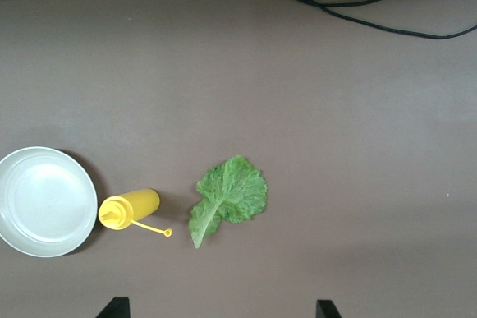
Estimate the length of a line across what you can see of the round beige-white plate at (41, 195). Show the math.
Real size ≈ 19.7 cm
Edges: (41, 147), (41, 256)
Size in the image = 256 - 147 = 109 px
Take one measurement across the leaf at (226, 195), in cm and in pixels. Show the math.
Real size ≈ 14.4 cm
Edges: (191, 215), (262, 177)
Size in the image = √((262 - 191)² + (215 - 177)²) = 81 px
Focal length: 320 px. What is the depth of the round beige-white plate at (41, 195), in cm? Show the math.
Depth = focal length × real size / size in the image = 320 × 19.7 / 109 = 57.8 cm
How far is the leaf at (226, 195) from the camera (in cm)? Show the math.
Depth = focal length × real size / size in the image = 320 × 14.4 / 81 = 56.9 cm
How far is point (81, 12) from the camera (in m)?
0.545
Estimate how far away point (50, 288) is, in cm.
60.1
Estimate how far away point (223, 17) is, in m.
0.543
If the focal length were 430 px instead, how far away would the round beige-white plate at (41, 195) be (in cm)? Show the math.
Depth = focal length × real size / size in the image = 430 × 19.7 / 109 = 77.7 cm
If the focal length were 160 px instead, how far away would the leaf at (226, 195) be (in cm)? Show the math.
Depth = focal length × real size / size in the image = 160 × 14.4 / 81 = 28.4 cm
